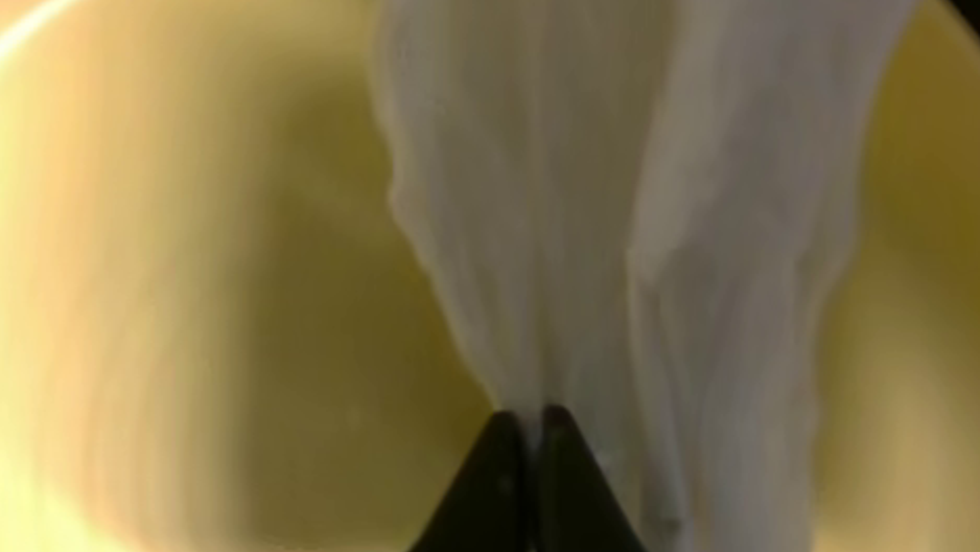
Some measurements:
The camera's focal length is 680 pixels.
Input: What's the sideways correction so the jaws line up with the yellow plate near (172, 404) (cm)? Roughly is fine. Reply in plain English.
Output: The TCP must translate sideways to align with the yellow plate, by 5 cm to the left.
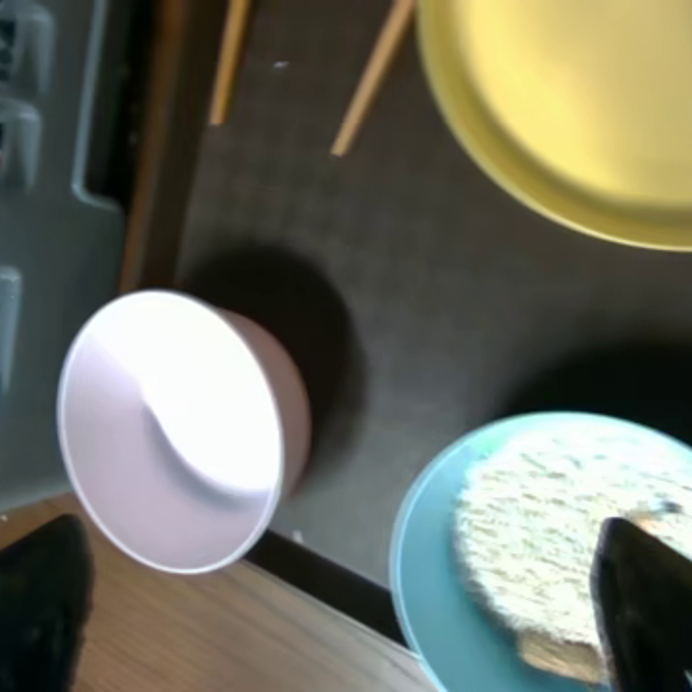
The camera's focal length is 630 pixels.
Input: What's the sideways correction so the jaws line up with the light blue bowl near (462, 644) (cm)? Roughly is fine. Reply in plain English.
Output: The TCP must translate sideways to align with the light blue bowl, by 5 cm to the right.
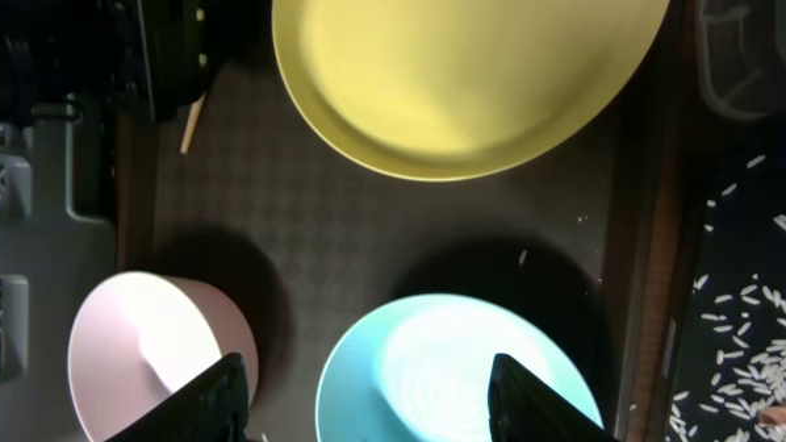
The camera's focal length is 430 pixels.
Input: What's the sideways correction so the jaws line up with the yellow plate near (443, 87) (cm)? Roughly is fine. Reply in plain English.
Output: The TCP must translate sideways to align with the yellow plate, by 4 cm to the right.
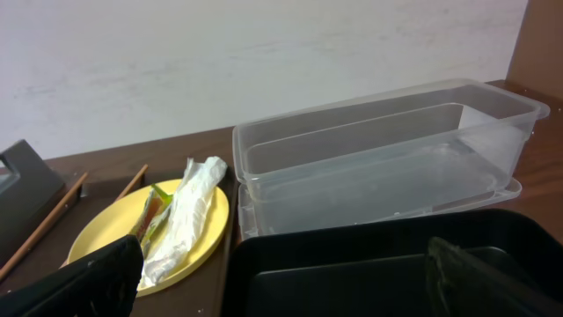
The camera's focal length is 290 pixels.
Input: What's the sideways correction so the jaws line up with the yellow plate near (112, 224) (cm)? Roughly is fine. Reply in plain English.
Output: The TCP must translate sideways to align with the yellow plate, by 22 cm to the left.
